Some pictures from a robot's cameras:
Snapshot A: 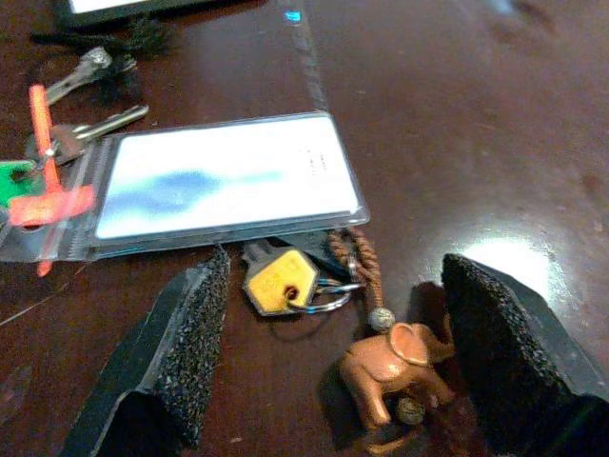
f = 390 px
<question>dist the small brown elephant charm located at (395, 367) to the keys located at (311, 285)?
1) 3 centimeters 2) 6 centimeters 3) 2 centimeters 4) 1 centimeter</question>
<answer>1) 3 centimeters</answer>
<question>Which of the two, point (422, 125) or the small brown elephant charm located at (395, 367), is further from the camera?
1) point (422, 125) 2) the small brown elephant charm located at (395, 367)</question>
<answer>1) point (422, 125)</answer>
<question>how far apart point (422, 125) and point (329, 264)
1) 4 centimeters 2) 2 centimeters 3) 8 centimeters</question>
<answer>3) 8 centimeters</answer>
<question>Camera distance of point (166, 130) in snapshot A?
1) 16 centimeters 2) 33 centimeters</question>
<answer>1) 16 centimeters</answer>
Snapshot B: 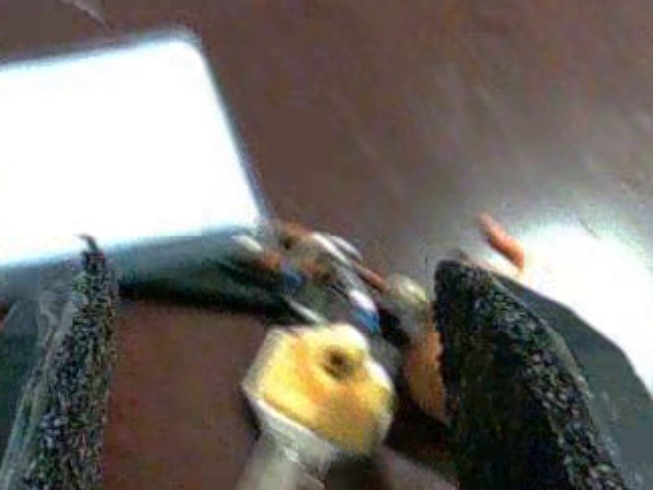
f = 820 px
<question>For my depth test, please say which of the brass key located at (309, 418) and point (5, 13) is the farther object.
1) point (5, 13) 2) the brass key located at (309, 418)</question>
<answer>1) point (5, 13)</answer>
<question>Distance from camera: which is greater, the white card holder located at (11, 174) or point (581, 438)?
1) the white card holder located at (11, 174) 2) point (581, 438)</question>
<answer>1) the white card holder located at (11, 174)</answer>
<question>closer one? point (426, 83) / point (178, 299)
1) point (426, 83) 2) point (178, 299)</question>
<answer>2) point (178, 299)</answer>
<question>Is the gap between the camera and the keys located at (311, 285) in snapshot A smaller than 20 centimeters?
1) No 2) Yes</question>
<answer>2) Yes</answer>
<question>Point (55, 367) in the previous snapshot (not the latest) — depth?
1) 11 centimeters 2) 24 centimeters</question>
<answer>1) 11 centimeters</answer>
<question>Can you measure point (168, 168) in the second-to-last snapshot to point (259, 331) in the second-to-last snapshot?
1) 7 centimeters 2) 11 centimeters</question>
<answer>1) 7 centimeters</answer>
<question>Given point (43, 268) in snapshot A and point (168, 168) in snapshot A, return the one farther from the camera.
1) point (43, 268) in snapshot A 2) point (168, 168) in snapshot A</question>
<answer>2) point (168, 168) in snapshot A</answer>
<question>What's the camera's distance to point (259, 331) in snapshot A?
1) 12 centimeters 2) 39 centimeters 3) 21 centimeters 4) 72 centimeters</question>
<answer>1) 12 centimeters</answer>
